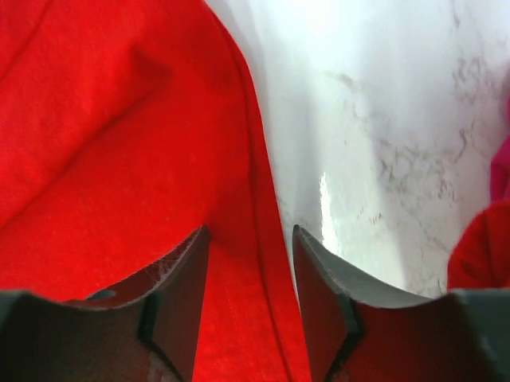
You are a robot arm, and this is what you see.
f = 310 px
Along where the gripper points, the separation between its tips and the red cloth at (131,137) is 3.2 centimetres.
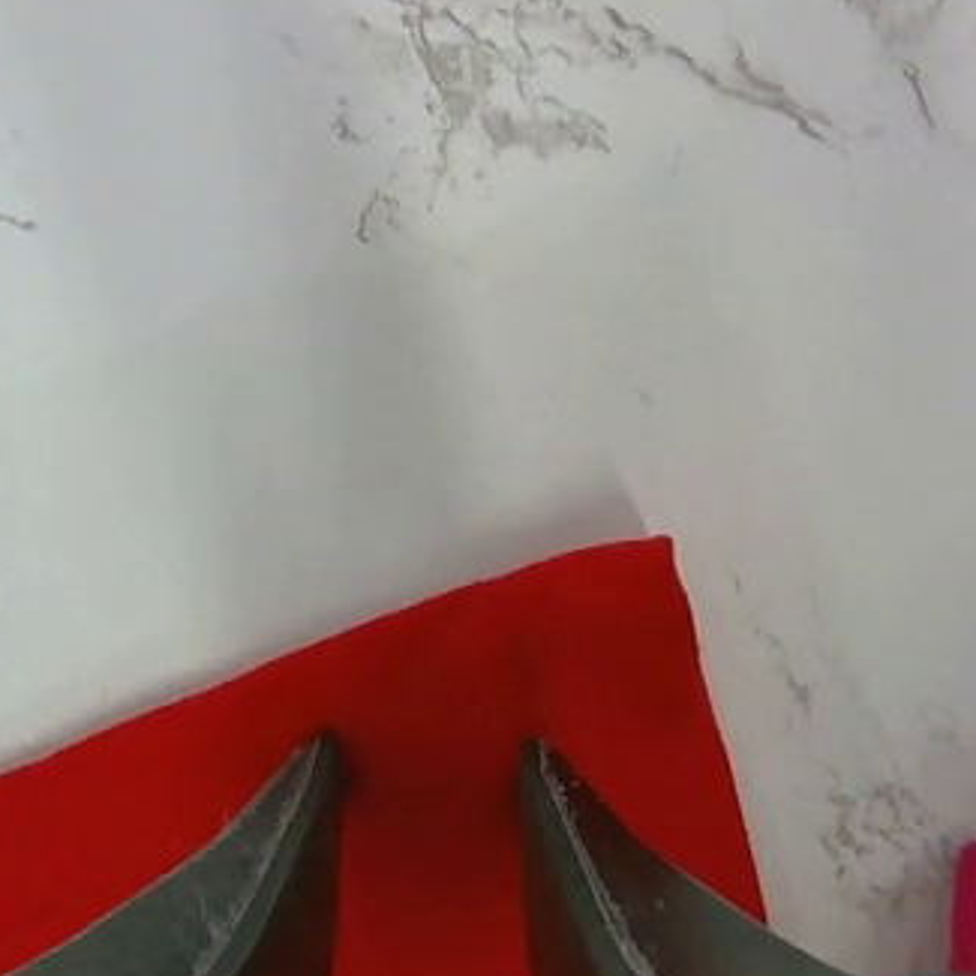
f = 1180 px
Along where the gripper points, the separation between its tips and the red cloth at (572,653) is 1.4 centimetres.
